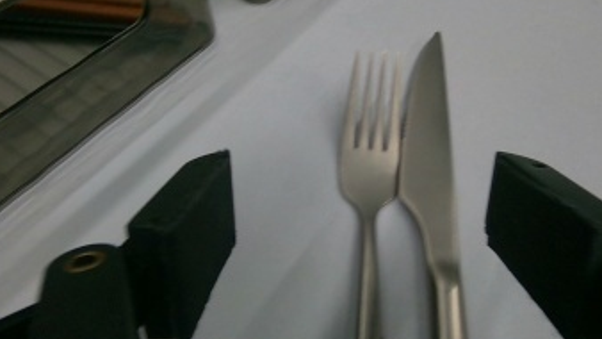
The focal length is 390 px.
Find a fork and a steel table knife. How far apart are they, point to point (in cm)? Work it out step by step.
Fork: pixel (371, 145), depth ≈ 16.3 cm
Steel table knife: pixel (426, 175), depth ≈ 15.3 cm
Gap across the image ≈ 2.4 cm
Depth gap = 16.3 - 15.3 = 1.0 cm
Distance = sqrt(gap across the image^2 + depth gap^2) = sqrt(2.4^2 + 1.0^2) = 2.6 cm
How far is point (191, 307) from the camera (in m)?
0.072
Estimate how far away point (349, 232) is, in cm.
14.2
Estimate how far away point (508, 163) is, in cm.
8.9
